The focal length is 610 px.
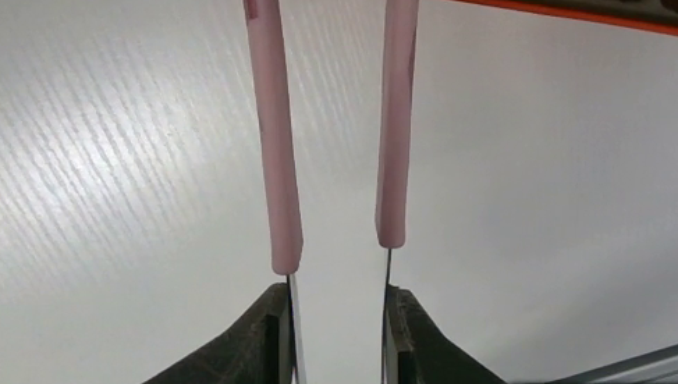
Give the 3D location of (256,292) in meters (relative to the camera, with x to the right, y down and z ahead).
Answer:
(-0.038, 0.047, 0.279)

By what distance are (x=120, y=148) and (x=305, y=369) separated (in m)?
0.151

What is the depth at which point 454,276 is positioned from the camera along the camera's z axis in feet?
0.959

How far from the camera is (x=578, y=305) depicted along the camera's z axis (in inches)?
12.49

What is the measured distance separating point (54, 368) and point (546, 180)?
244 mm

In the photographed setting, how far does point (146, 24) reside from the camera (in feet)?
0.684

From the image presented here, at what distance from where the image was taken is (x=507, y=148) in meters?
0.257

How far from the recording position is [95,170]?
235mm

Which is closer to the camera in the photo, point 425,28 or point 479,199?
point 425,28

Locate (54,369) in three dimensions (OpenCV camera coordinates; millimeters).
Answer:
(-134, 84, 286)

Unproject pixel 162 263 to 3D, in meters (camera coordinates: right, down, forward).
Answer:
(-0.076, 0.031, 0.262)

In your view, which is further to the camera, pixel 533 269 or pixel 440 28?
pixel 533 269

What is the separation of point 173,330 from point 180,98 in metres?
0.118

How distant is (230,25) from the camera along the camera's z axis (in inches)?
8.37

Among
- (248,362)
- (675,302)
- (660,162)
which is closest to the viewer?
(248,362)

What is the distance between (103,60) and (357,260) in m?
0.134

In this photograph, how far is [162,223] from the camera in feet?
0.824

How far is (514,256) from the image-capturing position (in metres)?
0.291

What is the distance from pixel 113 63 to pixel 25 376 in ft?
0.542

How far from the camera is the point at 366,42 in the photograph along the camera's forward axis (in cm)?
22.3

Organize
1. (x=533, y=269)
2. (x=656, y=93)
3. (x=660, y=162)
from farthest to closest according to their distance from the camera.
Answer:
(x=533, y=269)
(x=660, y=162)
(x=656, y=93)

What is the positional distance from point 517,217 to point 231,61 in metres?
0.147

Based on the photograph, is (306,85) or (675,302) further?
(675,302)
